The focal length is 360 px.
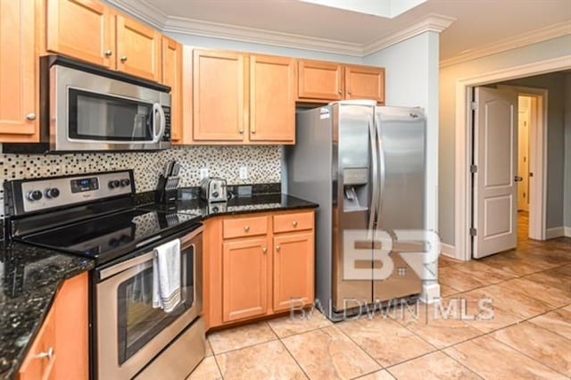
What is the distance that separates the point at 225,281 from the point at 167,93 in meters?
1.32

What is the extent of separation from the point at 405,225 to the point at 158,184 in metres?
1.99

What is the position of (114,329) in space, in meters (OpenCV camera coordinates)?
(-0.72, 0.59, 1.51)

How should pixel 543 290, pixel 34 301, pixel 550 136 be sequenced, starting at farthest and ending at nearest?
1. pixel 550 136
2. pixel 543 290
3. pixel 34 301

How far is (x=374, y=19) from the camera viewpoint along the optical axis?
2.81 meters

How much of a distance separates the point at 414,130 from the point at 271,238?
1.39 meters

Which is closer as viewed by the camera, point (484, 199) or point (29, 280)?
point (29, 280)

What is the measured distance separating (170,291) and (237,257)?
76cm

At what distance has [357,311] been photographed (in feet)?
9.11

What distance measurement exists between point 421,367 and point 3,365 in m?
2.09

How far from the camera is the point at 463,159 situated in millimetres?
4129

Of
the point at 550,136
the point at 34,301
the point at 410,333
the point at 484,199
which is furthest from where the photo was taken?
the point at 550,136

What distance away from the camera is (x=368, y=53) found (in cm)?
350

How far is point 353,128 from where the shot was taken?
2.58 meters

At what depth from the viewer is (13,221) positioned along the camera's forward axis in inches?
66.2

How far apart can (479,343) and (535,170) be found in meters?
3.68

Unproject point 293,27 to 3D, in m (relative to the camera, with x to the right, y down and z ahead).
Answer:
(0.07, -1.36, 2.98)

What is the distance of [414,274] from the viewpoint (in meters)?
2.94

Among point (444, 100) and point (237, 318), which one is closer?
point (237, 318)

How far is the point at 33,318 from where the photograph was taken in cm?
93

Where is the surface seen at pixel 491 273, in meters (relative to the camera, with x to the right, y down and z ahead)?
(2.17, 0.88, 3.77)

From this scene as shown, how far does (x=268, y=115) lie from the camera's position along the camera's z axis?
2.86m

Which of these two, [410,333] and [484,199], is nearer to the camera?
[410,333]
